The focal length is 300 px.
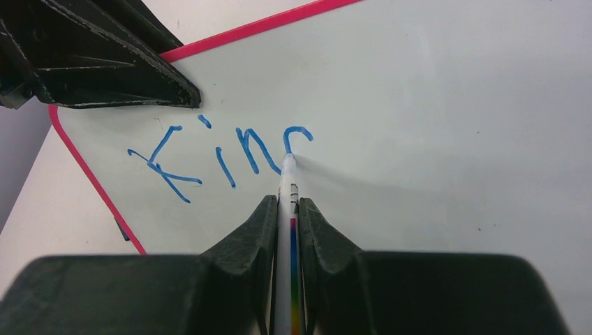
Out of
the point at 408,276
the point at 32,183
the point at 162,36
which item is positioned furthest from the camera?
the point at 32,183

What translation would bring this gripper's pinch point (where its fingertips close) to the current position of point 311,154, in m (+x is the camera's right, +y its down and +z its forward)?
(0.013, -0.026, 0.035)

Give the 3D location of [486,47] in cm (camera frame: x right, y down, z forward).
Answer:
(9.1, -5.6, 14.1)

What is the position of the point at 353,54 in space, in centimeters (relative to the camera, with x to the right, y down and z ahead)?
(3.0, -5.7, 15.3)

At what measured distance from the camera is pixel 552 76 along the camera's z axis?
0.141 meters

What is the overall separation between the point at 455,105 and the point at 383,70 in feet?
0.136

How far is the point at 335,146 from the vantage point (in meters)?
0.180

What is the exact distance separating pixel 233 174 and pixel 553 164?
0.183 metres

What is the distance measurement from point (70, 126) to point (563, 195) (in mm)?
306

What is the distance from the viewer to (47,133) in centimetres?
55.4

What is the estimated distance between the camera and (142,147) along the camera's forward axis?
0.661ft

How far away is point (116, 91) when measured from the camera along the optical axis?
17.2 cm

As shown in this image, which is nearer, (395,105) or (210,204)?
(395,105)

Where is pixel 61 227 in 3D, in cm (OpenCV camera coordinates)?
(-35.7, 9.3, 46.1)

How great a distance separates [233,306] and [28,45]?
173mm

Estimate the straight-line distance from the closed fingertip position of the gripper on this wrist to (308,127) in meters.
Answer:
0.051

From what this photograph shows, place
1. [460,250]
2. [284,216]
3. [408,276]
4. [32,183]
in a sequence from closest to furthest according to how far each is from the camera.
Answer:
[408,276], [284,216], [460,250], [32,183]

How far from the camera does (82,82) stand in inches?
6.53

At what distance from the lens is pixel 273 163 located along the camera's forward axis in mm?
191

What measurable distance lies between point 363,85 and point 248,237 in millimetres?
107

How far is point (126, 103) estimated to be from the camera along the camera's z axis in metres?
0.176

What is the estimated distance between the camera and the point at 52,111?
198 mm

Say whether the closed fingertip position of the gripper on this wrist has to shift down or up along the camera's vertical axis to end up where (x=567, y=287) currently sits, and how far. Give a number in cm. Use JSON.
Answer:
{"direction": "down", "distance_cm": 6.0}

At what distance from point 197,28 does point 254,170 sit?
0.364 m

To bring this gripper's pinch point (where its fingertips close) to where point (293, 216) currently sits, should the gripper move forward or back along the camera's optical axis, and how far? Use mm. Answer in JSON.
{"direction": "back", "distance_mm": 23}

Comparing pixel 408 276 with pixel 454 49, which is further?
pixel 454 49
